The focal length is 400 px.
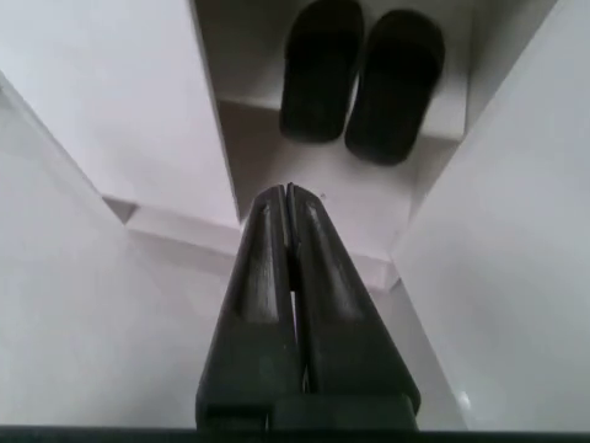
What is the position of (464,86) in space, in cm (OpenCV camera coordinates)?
(20.8, -16.8, 52.1)

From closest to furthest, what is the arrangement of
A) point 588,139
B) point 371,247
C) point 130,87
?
point 588,139 < point 130,87 < point 371,247

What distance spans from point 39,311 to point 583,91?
35.90 inches

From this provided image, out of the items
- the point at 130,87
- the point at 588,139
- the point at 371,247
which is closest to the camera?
the point at 588,139

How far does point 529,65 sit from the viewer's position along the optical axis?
0.31 meters

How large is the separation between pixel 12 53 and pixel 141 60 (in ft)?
0.52

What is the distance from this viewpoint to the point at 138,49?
14.76 inches

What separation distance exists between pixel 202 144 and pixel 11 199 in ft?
2.19

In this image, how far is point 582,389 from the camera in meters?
0.34

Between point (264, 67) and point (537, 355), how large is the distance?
1.438 ft

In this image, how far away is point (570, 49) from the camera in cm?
27.7

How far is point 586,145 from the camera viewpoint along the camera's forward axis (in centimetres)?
28.2

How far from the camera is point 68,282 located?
0.81 metres

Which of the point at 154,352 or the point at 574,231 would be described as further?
the point at 154,352

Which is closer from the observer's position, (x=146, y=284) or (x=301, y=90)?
(x=301, y=90)

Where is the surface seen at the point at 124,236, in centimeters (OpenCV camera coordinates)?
(-37.5, 3.4, 85.2)

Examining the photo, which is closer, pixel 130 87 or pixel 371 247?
pixel 130 87

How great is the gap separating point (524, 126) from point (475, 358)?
11.35 inches

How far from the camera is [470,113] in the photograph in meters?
0.48

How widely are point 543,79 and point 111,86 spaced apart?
406 mm

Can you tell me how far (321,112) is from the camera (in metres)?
0.48

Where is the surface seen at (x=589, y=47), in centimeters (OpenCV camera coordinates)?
(18.0, -10.7, 26.5)

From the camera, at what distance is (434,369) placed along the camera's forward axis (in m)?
0.76
